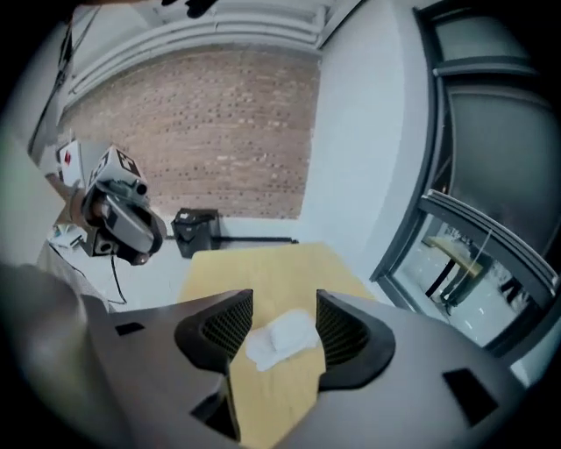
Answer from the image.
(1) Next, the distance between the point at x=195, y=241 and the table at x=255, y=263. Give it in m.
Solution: 1.169
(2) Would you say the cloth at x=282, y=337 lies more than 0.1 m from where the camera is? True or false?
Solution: True.
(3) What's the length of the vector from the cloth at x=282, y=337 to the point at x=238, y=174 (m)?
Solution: 1.551
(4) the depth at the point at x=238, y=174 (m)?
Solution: 1.443
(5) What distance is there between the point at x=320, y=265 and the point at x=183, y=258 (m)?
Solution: 1.648
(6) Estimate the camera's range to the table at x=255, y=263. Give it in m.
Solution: 0.489
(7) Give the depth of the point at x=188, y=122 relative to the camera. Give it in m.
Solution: 1.058
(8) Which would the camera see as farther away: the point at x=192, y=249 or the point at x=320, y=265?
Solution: point at x=192, y=249
